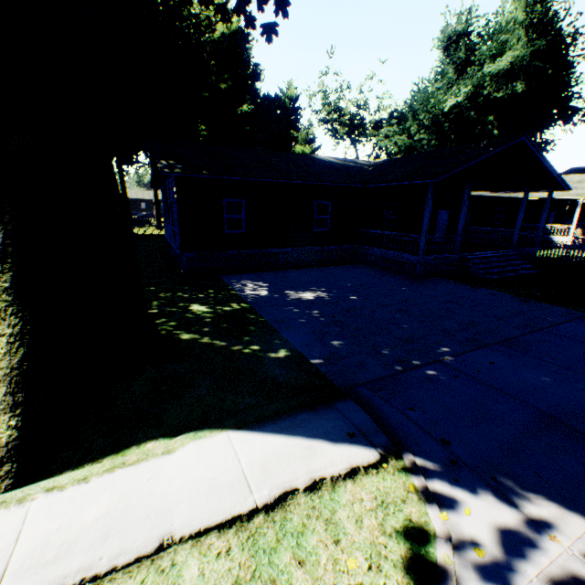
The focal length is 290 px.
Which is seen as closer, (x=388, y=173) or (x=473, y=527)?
(x=473, y=527)

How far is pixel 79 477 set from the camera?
349 centimetres

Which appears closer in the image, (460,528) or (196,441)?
(460,528)

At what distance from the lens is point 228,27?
29688 millimetres

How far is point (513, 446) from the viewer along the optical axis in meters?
4.14

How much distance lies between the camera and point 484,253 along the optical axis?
1552cm

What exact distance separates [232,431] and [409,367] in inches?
154

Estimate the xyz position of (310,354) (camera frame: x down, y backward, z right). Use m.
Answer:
(1.42, -6.73, 0.41)

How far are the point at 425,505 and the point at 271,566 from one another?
177 centimetres

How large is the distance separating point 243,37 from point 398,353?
16391 millimetres

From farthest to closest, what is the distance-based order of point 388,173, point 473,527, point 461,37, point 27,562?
point 461,37 > point 388,173 > point 473,527 > point 27,562

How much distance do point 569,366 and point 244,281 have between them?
35.1 ft

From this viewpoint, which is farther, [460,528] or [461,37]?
[461,37]

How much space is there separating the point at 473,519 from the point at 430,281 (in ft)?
39.2

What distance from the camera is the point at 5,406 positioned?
3.67 m

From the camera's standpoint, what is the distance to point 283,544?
2844 mm

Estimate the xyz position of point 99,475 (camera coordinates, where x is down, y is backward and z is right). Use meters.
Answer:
(2.21, -3.53, -2.33)

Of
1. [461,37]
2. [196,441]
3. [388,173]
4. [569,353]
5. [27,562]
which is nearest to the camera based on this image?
[27,562]

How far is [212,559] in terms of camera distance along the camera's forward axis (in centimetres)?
271

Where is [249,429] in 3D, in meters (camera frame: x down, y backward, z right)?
(2.01, -4.30, -0.64)

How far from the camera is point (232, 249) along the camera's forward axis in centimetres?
1465

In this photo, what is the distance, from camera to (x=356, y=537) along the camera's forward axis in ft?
9.57

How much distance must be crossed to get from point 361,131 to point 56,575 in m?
57.2
